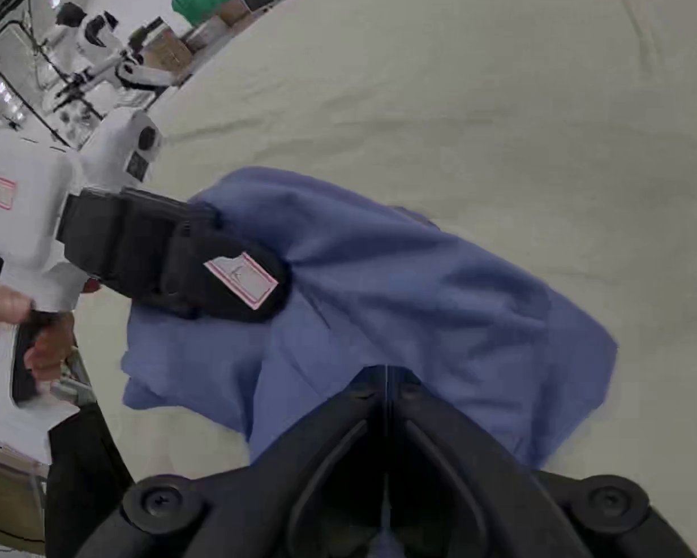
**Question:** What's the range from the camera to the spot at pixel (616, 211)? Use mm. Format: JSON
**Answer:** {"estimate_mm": 148}

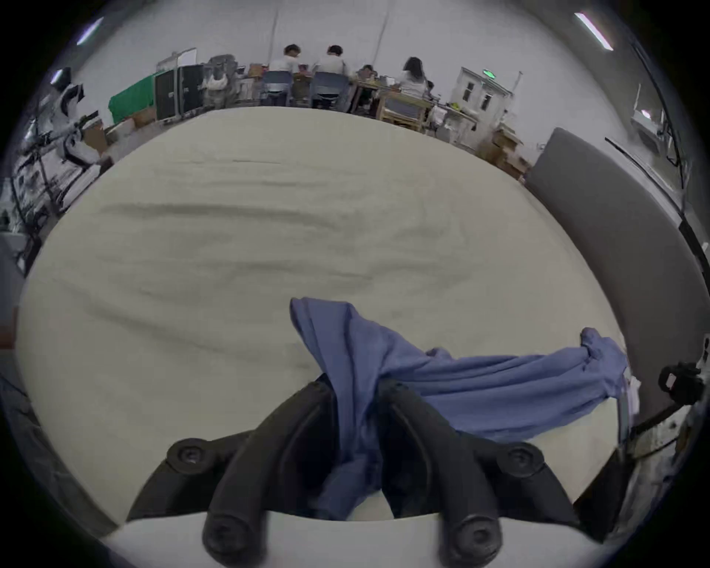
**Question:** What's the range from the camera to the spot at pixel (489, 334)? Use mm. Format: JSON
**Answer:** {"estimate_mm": 215}

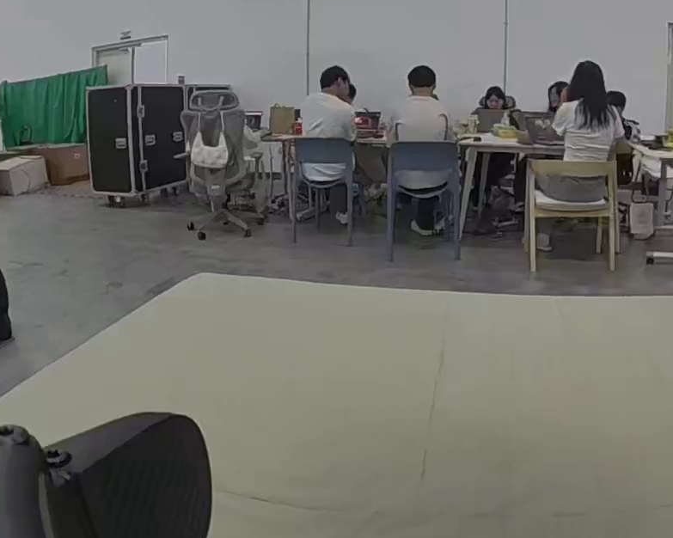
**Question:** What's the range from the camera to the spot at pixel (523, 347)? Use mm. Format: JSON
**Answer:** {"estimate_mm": 1062}

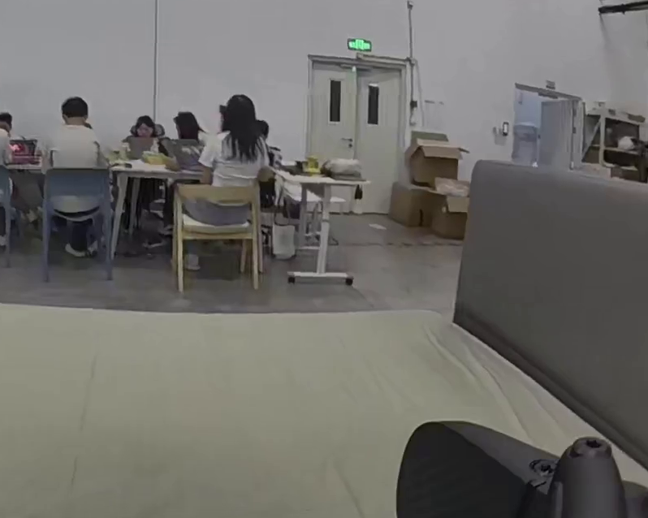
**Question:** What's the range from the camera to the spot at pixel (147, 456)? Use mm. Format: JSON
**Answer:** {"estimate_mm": 727}

